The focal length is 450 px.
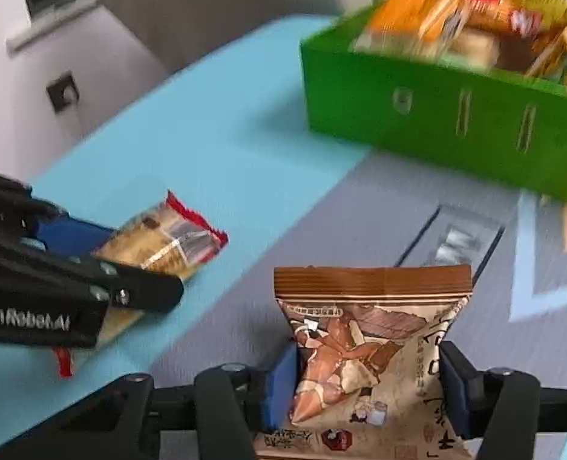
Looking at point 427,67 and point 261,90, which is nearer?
point 427,67

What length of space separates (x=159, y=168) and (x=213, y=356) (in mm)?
166

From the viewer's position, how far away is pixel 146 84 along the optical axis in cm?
126.8

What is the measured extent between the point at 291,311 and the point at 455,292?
0.053 meters

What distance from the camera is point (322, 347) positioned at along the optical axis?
5.38 inches

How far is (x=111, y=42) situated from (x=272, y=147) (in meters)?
1.047

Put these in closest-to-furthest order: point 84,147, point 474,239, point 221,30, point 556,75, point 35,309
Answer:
1. point 35,309
2. point 474,239
3. point 556,75
4. point 84,147
5. point 221,30

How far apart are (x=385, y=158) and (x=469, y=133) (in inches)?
2.31

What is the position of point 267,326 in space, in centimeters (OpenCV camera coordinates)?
(-0.8, 4.3, 19.8)

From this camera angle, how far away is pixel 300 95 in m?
0.357

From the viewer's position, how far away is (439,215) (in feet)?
0.751

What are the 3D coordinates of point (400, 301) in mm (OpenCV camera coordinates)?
(37, 23, 138)

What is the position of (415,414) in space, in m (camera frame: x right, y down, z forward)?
(0.037, 0.054, 0.118)

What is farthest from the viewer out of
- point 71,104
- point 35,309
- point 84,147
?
point 71,104

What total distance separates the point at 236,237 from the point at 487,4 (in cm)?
25.1

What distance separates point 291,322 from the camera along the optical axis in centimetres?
14.3

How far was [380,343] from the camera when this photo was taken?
0.133 meters

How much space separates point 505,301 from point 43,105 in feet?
3.780

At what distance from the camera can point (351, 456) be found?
11.6 cm

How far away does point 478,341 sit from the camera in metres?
0.170

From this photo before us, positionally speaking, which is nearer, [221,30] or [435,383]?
[435,383]

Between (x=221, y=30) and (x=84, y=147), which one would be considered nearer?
(x=84, y=147)

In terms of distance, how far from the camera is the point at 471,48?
11.06 inches
